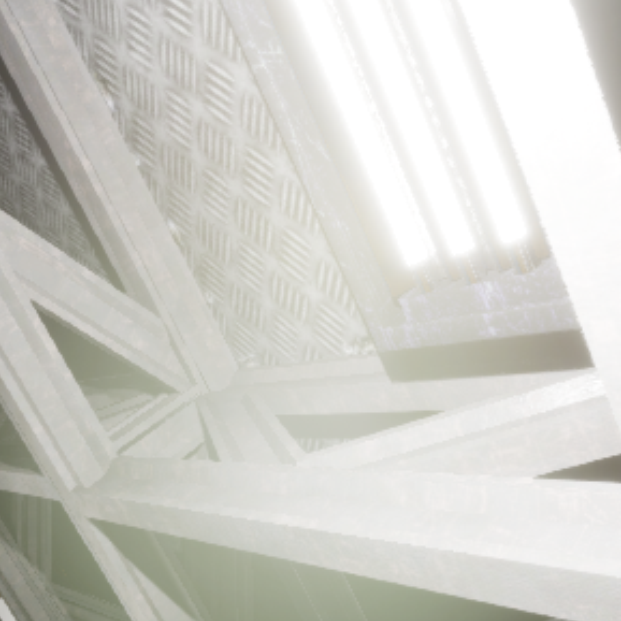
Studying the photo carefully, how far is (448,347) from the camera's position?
1.97 metres

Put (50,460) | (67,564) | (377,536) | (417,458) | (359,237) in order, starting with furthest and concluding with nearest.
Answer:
1. (67,564)
2. (50,460)
3. (359,237)
4. (417,458)
5. (377,536)

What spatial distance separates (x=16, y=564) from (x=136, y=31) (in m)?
3.23

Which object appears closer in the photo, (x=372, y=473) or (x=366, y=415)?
(x=372, y=473)

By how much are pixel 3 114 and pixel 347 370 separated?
1.99 metres

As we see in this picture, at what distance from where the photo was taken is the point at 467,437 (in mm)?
1514

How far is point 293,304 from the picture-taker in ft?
7.77

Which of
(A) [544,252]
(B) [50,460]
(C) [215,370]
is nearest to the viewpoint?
(A) [544,252]

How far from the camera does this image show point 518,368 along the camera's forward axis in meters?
1.63

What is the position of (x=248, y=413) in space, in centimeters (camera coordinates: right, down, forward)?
(-21, 35, 233)

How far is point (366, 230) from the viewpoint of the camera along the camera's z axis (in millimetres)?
1517

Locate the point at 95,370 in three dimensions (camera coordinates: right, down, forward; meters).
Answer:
(-1.15, 0.32, 3.69)

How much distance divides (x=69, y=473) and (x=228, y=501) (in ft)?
2.57

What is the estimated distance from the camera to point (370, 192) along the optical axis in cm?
151

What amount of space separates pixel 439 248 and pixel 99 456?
4.90 ft

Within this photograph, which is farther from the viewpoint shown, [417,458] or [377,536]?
[417,458]

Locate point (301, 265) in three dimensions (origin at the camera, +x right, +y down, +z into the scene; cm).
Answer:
(-3, -15, 225)

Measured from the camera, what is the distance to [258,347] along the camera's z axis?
8.59ft

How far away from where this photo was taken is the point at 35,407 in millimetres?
2253

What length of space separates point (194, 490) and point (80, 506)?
22.4 inches

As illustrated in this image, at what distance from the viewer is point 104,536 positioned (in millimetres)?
2314

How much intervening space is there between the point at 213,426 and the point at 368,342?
0.57 m
